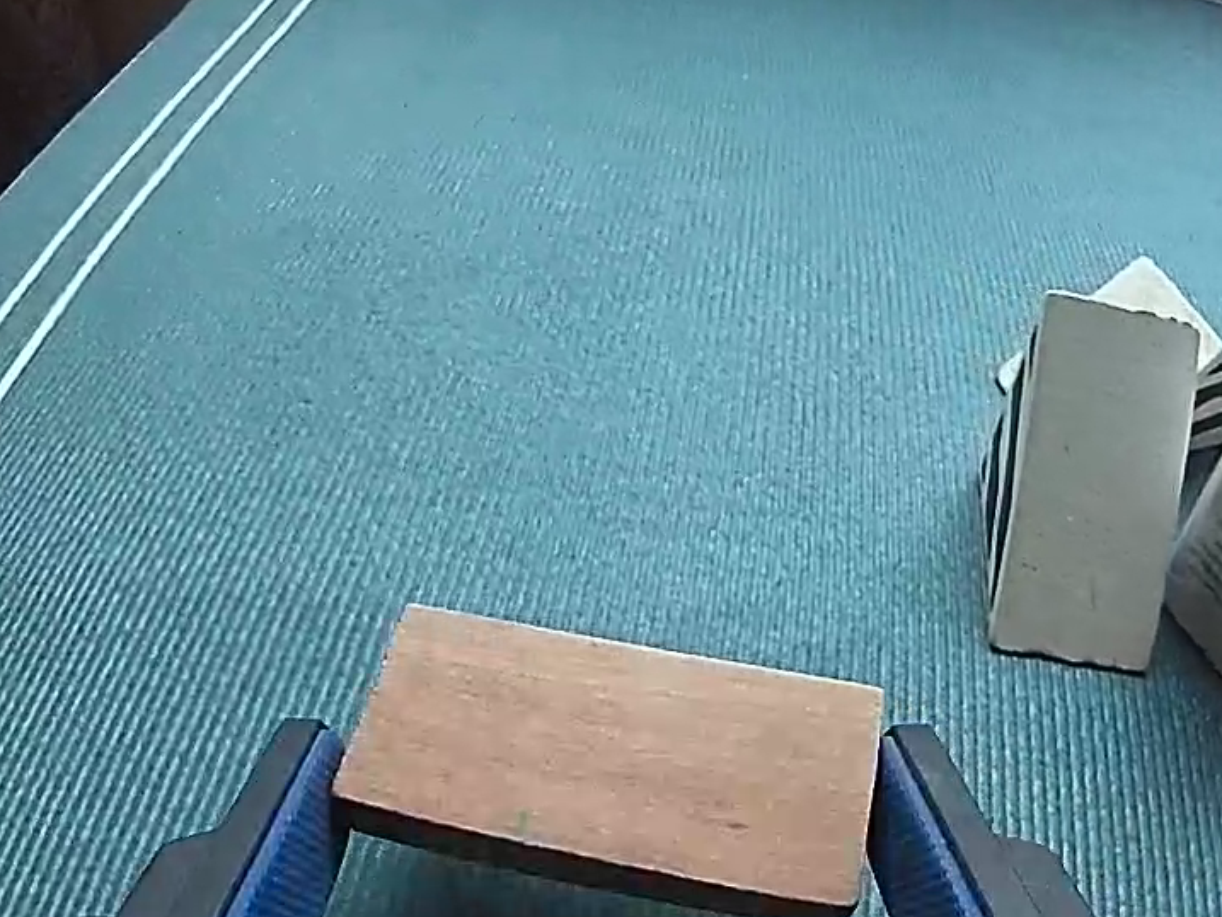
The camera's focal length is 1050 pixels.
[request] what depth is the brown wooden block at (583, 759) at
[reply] 0.113 meters
